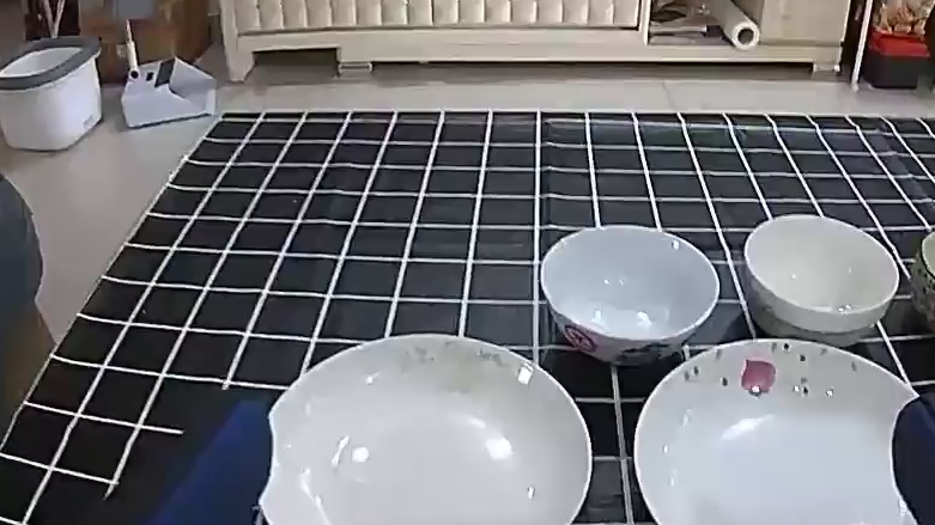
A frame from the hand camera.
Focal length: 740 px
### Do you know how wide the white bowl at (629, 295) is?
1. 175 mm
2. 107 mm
2.

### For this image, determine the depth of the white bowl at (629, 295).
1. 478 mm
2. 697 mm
1.

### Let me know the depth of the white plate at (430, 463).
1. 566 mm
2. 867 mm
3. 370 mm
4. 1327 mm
3.

